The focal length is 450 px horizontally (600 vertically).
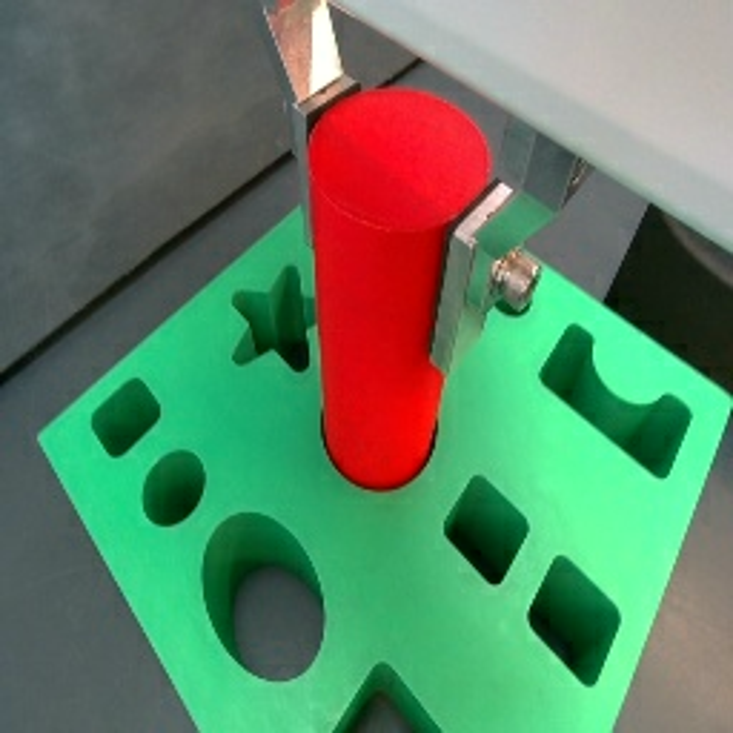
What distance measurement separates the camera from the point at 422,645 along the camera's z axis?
0.523 ft

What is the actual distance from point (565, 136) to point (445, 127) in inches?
2.41

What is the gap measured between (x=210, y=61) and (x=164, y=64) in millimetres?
35

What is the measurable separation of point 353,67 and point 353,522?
36.9cm

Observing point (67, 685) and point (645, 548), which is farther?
point (67, 685)

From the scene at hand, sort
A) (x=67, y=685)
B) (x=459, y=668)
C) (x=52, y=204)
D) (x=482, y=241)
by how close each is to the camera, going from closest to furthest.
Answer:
(x=482, y=241) → (x=459, y=668) → (x=67, y=685) → (x=52, y=204)

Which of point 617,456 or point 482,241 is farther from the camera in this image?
point 617,456

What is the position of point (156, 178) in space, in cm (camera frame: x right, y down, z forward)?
(-14.8, -10.5, 32.7)

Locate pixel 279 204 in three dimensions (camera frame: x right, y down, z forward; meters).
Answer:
(-0.063, -0.099, 0.357)

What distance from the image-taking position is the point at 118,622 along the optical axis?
0.695ft

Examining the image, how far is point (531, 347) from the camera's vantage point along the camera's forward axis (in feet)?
0.719

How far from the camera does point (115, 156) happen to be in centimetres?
31.1

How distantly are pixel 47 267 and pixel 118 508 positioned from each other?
17.7cm

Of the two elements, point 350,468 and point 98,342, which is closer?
point 350,468

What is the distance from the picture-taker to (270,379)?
0.213 meters

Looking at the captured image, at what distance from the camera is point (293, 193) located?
0.364 metres

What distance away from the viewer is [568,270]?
31.4 cm

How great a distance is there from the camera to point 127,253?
0.320 meters

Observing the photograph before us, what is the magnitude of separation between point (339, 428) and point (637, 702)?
15.8 centimetres

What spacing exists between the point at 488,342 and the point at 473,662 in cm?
11.1

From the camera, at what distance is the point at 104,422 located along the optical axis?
0.694ft

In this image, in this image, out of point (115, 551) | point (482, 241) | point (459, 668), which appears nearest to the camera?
point (482, 241)

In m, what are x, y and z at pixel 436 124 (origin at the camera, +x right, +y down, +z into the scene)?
(0.022, -0.052, 0.126)
